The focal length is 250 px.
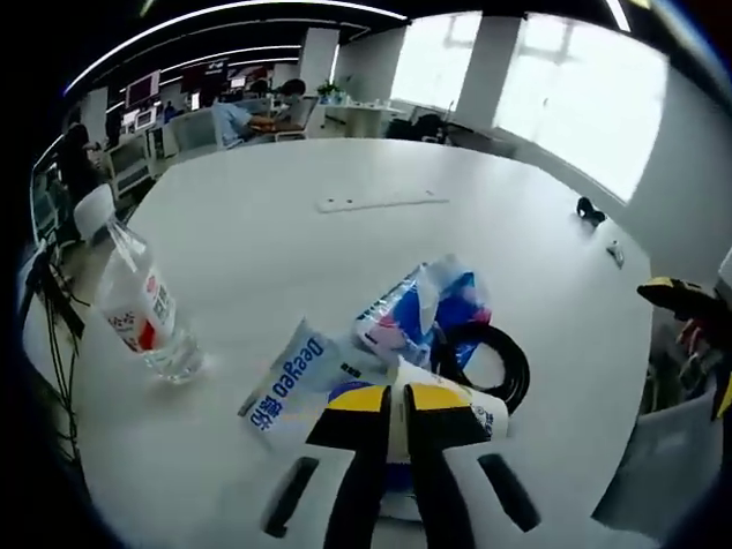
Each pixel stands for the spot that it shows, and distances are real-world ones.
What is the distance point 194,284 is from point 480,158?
1221 millimetres

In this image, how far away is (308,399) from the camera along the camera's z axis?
17.6 centimetres

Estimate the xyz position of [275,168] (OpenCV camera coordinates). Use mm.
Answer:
(-236, -268, 553)

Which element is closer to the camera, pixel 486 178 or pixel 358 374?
pixel 358 374

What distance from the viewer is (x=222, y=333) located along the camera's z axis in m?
0.214

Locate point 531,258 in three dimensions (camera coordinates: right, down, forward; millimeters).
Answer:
(309, -32, 382)

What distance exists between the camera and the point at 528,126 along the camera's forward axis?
1.744 m

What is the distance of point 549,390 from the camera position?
0.192 metres

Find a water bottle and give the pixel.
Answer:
(141, 313)

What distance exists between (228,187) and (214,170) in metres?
0.180

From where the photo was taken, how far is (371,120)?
2.851m

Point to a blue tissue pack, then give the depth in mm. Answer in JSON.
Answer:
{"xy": [421, 313], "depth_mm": 186}

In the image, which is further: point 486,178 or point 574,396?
point 486,178

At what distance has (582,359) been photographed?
0.220 meters

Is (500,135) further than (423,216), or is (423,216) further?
(500,135)

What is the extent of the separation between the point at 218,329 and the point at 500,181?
36.00 inches

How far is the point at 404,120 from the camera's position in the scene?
2.260m

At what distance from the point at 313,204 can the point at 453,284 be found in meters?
0.290

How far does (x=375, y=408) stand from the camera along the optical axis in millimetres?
87

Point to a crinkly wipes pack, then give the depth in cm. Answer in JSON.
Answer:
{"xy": [291, 378], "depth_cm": 17.7}
